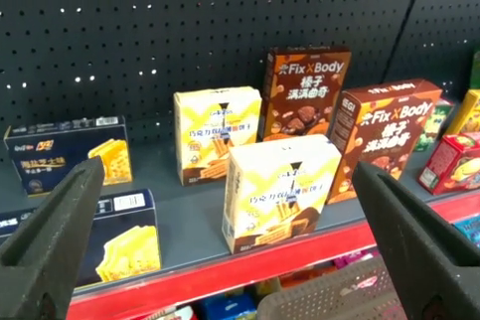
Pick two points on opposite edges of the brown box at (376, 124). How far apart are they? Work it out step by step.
Actual size ≈ 19.9 cm
Opposite edges: (338, 201), (398, 81)
Size in pixels = √((398 - 338)² + (201 - 81)²) = 134 px
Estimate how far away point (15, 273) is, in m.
0.072
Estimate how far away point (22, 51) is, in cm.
46.9
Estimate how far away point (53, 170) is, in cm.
49.7
